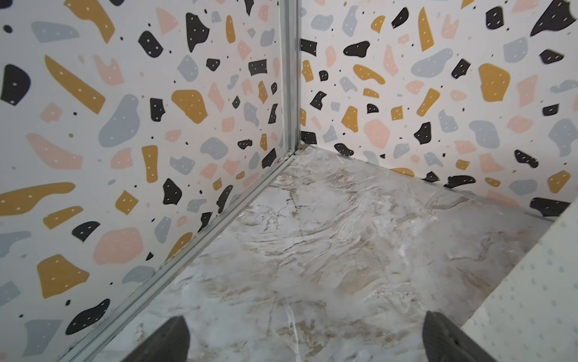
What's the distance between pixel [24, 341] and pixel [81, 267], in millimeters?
82
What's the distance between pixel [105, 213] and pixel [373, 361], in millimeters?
354
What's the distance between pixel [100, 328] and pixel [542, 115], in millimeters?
709
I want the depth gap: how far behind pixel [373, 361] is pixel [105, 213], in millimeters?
72
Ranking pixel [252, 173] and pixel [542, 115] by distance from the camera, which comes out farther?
pixel [252, 173]
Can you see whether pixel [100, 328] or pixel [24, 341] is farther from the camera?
pixel [100, 328]
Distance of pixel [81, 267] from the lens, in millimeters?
320
